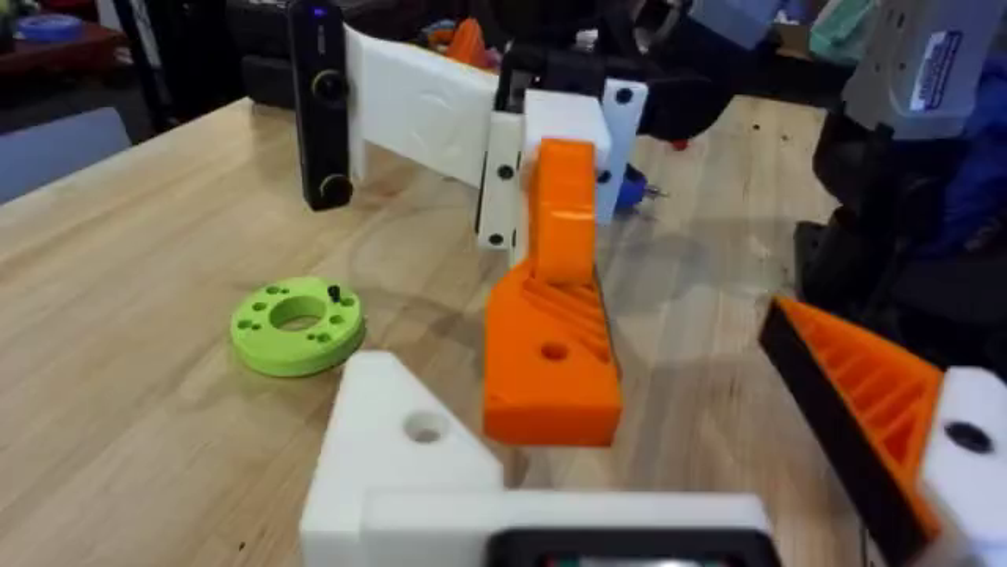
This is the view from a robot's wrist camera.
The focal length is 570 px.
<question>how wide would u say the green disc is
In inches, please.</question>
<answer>3.3 inches</answer>
